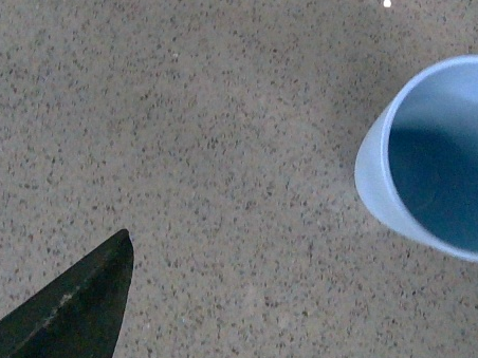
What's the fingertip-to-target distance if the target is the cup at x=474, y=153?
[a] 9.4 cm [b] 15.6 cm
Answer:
b
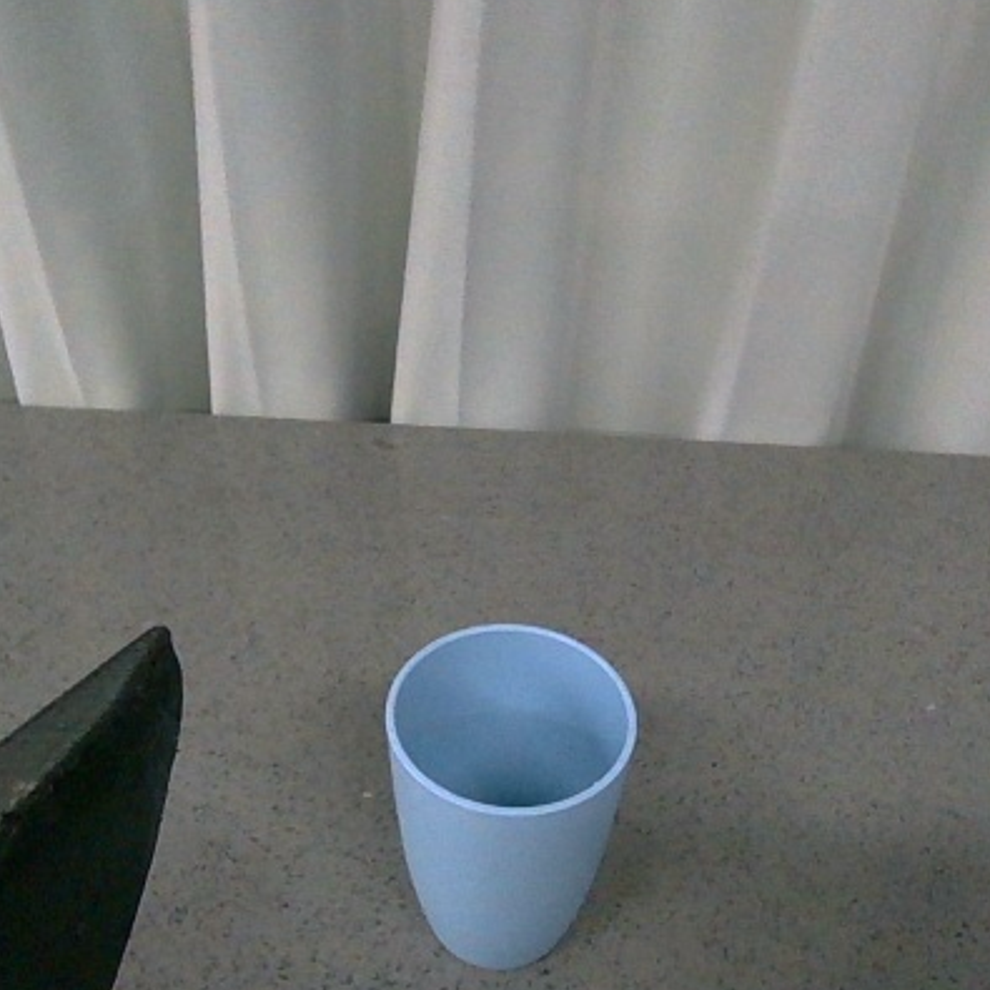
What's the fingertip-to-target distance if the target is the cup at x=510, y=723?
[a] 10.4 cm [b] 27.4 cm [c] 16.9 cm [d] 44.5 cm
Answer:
b
